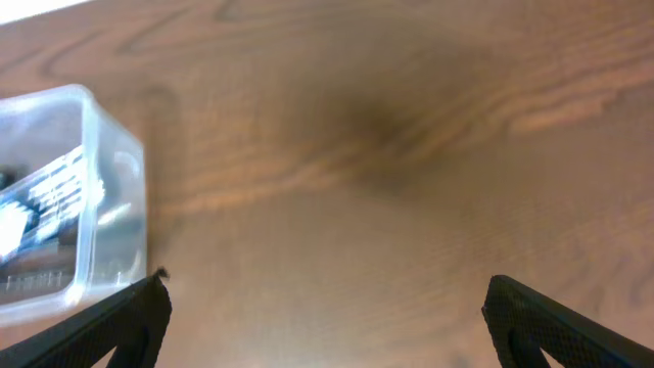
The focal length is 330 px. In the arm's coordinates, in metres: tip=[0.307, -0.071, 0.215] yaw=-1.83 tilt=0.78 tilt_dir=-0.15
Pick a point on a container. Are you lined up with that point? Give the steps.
Container: pixel (96, 210)
Spot straight below the gripper: (350, 304)
Error right in the picture ≈ -0.200 m
Error up in the picture ≈ 0.068 m
Picture right, in the arm's axes = (cos(yaw), sin(yaw)) = (cos(-1.83), sin(-1.83)) = (-0.256, -0.967)
Picture up, in the arm's axes = (-sin(yaw), cos(yaw)) = (0.967, -0.256)
Move = error right × picture right + error up × picture up = -0.200 × (-0.256, -0.967) + 0.068 × (0.967, -0.256) = (0.117, 0.176) m
Target = tip + move = (0.307, -0.071) + (0.117, 0.176) = (0.424, 0.105) m
Distance to move = √(0.117² + 0.176²) = 0.211 m
Lined up (within 0.02 m)? 0.211 ≥ 0.02, so no
